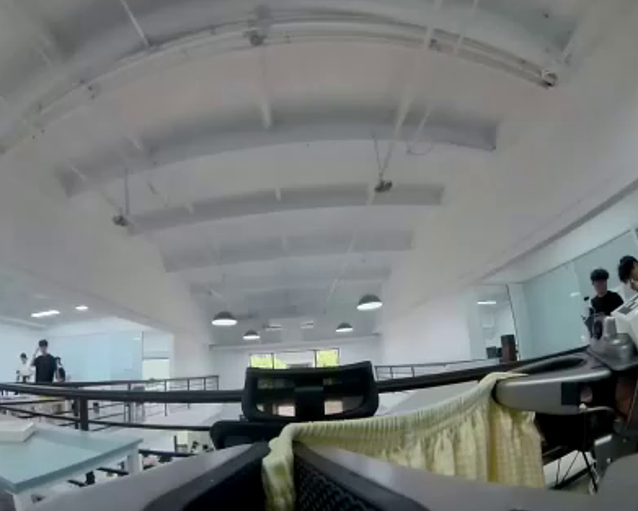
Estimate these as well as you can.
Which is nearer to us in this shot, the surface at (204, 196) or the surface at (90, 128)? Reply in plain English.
Out of the surface at (204, 196) and the surface at (90, 128), closest to the camera is the surface at (90, 128).
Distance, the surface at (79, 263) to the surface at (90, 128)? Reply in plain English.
Measured point to point, the surface at (79, 263) and the surface at (90, 128) are 6.7 ft apart.
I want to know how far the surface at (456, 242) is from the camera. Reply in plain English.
The camera sees the surface at (456, 242) at a depth of 14.6 ft.
